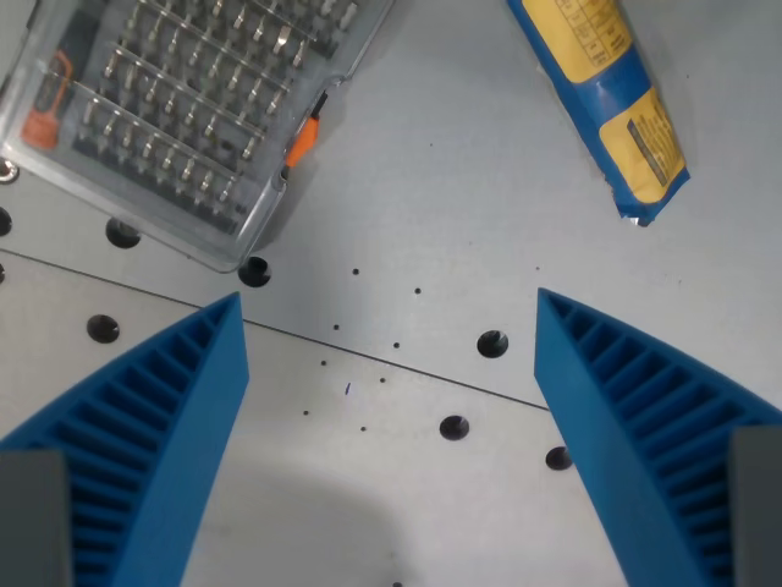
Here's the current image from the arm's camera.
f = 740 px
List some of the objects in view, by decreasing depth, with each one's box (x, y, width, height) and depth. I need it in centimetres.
1. screwdriver bit set case: [0, 0, 392, 271]; 35.1 cm
2. blue and yellow package: [508, 0, 181, 225]; 32.7 cm

